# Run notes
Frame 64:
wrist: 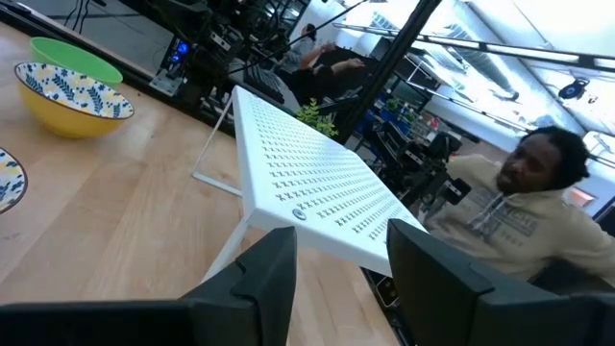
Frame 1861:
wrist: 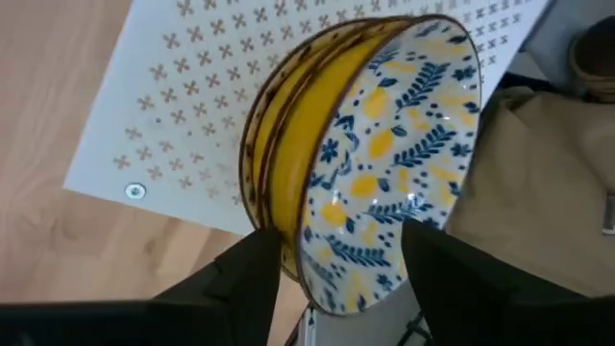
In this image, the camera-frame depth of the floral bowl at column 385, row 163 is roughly 6.8 inches.
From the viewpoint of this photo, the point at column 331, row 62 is 4.0 inches away.
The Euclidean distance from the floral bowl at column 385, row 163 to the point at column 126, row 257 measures 11.8 inches.
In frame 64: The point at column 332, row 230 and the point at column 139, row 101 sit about 22.1 inches from each other.
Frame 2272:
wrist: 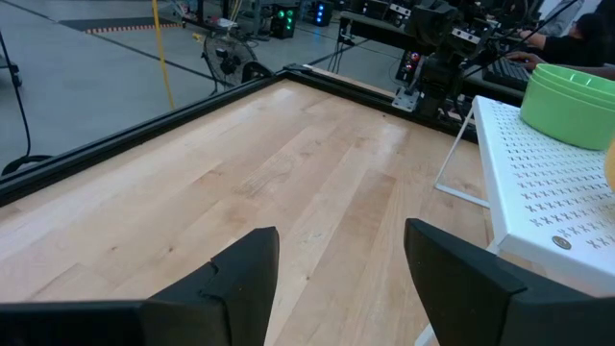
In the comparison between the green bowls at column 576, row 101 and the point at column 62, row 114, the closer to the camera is the green bowls at column 576, row 101.
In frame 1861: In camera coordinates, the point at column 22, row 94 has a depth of 9.7 inches.
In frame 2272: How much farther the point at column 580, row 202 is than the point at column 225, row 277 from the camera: 6.2 inches.
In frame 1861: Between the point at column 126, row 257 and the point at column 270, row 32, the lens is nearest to the point at column 270, row 32.
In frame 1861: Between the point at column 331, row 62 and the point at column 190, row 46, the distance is 3.1 inches.
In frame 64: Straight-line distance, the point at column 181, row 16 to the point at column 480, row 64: 177.8 inches.
